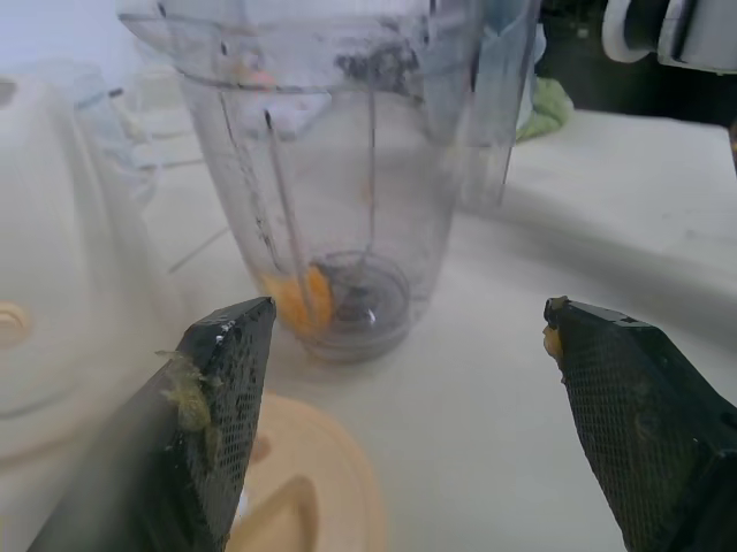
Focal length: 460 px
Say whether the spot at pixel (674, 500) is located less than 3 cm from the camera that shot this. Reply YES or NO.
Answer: NO
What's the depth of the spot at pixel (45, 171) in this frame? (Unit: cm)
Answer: 17.5 cm
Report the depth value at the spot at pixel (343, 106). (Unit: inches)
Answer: 5.7 in
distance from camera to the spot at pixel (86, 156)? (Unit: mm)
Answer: 197 mm
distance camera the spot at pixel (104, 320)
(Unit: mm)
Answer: 206 mm
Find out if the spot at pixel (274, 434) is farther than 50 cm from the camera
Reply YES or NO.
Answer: NO
